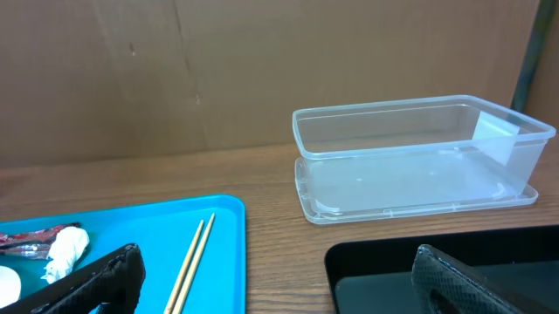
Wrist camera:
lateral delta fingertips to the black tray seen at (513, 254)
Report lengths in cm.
right: 24.8cm
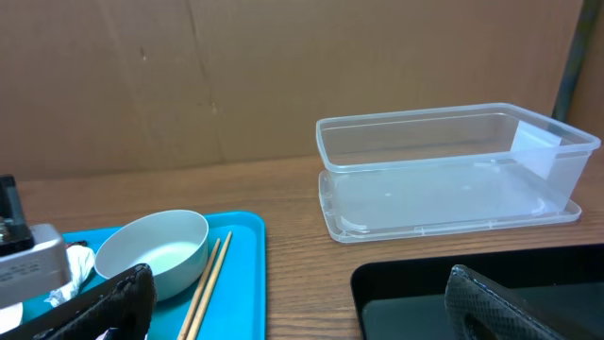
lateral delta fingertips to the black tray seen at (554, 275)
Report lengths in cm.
right: 24.8cm
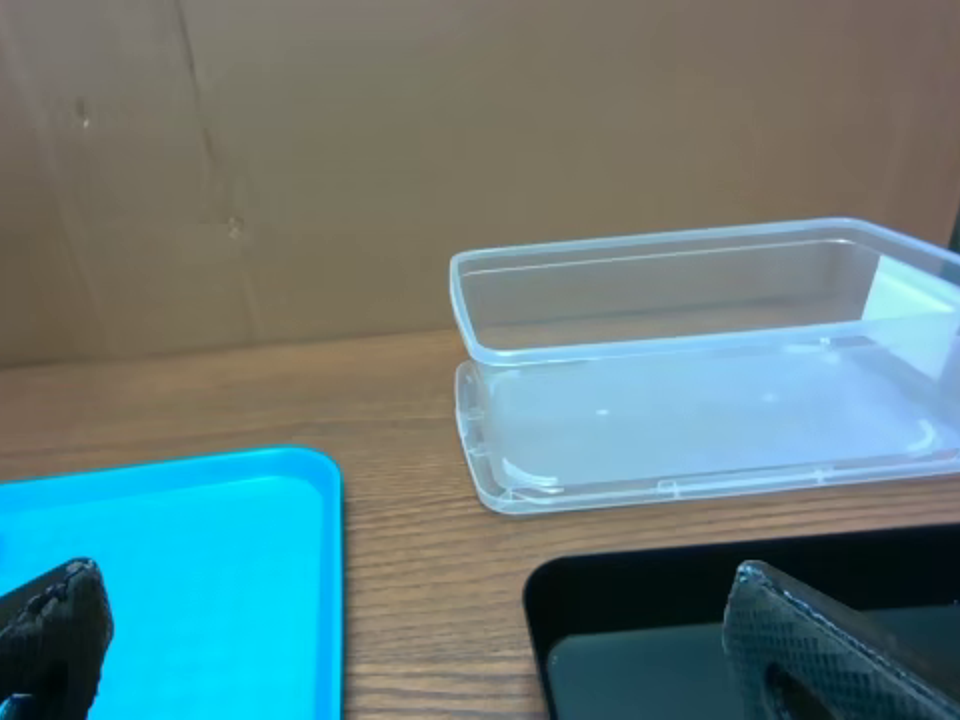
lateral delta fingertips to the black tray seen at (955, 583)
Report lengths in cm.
right: 24.8cm
